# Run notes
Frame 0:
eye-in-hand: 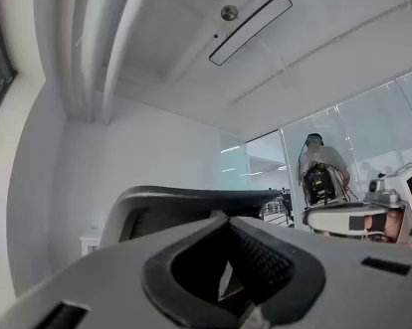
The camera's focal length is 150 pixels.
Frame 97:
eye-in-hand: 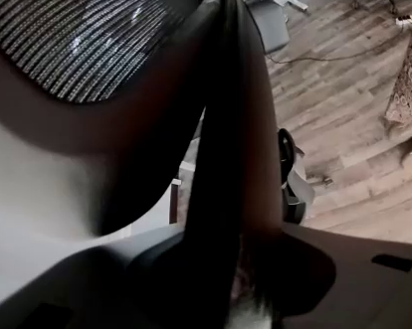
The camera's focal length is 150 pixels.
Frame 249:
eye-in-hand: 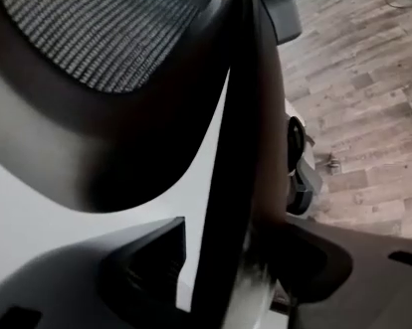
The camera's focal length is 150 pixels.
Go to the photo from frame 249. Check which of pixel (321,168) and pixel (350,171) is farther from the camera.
Pixel (321,168)
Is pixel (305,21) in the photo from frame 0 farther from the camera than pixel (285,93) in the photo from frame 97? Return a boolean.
True
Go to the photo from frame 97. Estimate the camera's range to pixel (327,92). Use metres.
0.81 metres
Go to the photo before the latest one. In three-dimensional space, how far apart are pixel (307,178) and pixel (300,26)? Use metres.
1.72 metres
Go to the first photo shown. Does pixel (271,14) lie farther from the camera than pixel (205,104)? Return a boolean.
False
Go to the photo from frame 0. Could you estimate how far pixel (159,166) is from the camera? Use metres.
2.46 metres
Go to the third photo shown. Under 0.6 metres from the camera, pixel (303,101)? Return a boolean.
False
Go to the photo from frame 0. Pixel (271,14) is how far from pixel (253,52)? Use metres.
1.05 metres
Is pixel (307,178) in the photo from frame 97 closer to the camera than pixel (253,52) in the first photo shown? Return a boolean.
True
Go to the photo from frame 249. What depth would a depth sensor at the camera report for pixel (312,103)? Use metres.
0.87 metres
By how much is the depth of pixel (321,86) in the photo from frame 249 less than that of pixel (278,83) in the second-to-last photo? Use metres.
0.38 metres
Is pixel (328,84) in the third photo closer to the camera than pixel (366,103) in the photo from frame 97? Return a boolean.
False
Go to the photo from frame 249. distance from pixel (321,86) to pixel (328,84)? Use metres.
0.05 metres
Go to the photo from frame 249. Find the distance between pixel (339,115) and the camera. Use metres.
0.71 metres
